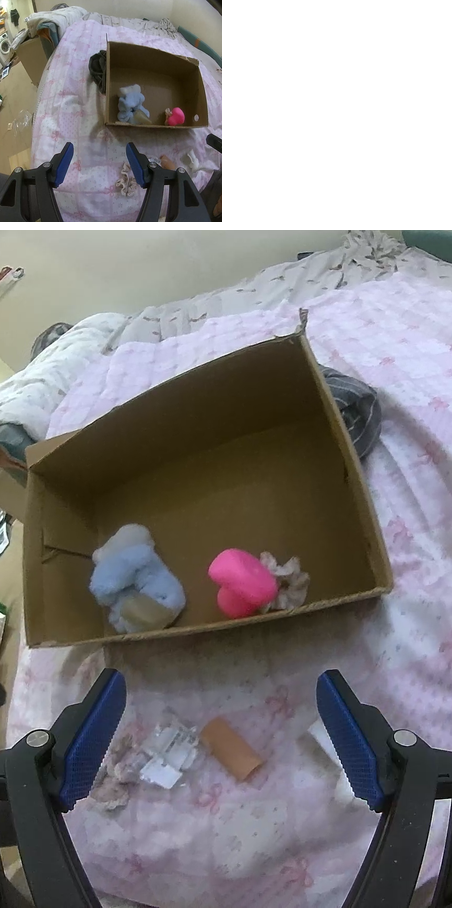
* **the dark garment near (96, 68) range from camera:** 33 cm
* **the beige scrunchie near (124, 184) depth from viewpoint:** 17 cm
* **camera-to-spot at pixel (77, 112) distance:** 27 cm
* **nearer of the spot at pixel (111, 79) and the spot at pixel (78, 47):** the spot at pixel (111, 79)
